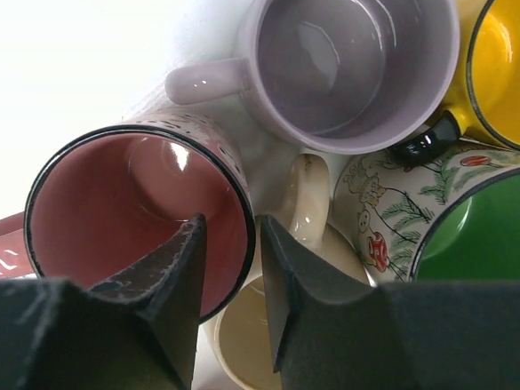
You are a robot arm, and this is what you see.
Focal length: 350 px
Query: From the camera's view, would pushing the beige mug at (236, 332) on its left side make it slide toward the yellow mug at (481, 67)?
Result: yes
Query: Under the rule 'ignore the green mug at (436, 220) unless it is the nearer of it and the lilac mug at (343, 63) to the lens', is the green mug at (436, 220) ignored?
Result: no
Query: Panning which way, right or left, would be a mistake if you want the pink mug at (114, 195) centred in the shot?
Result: right
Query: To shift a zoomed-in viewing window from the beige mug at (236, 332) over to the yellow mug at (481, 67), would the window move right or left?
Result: right
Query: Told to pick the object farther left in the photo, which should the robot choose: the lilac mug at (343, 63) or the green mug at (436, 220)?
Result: the lilac mug
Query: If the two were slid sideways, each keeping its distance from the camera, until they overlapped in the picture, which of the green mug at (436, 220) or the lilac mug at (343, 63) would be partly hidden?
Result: the lilac mug
